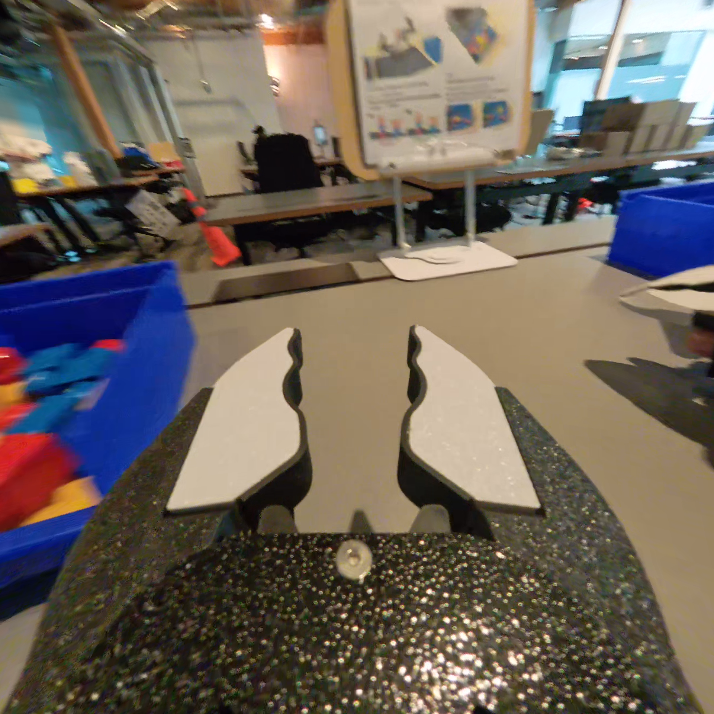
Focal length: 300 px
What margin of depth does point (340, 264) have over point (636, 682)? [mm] 563 mm more distance.
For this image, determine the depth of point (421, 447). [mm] 74 mm or so.
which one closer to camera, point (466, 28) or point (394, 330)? Point (394, 330), I think.
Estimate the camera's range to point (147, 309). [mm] 251 mm or so.
